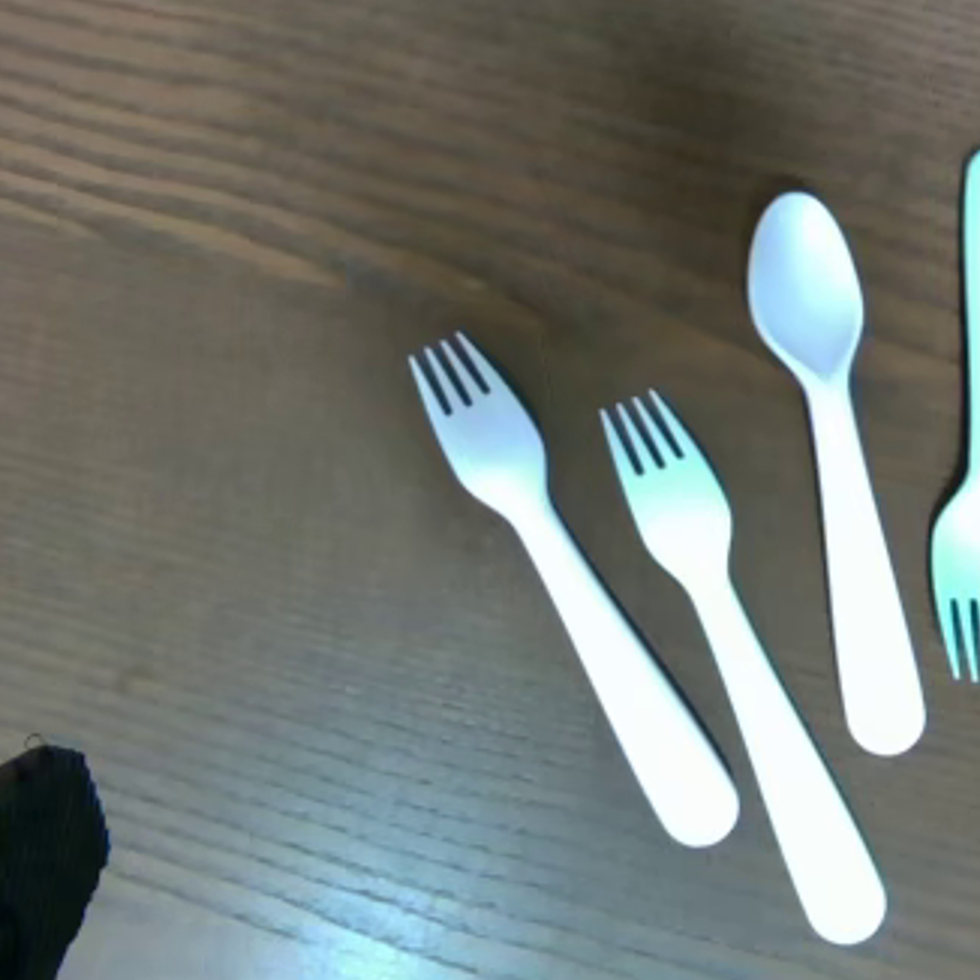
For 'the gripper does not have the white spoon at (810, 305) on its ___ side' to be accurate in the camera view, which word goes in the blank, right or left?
left
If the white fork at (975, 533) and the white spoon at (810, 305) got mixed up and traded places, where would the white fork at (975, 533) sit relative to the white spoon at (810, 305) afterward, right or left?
left
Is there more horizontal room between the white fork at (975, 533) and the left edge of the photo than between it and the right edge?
yes
